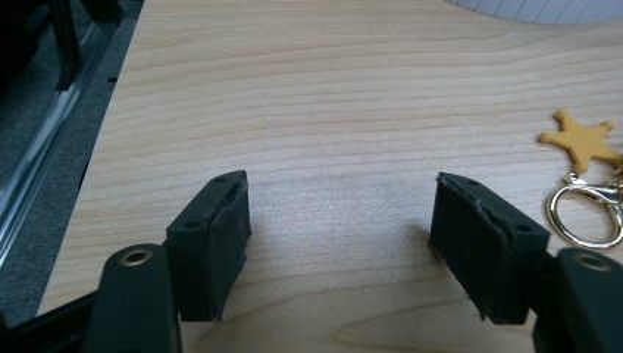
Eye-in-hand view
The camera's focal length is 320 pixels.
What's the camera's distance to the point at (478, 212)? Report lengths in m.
Depth: 0.071 m.
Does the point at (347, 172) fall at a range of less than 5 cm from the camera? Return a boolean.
False
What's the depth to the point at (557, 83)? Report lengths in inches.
Maybe 5.6 in.
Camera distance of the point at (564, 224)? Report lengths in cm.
Depth: 10.9 cm.
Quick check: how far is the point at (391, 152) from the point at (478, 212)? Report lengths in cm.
approx 5.5 cm
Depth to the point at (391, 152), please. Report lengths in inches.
Estimated at 4.8 in.
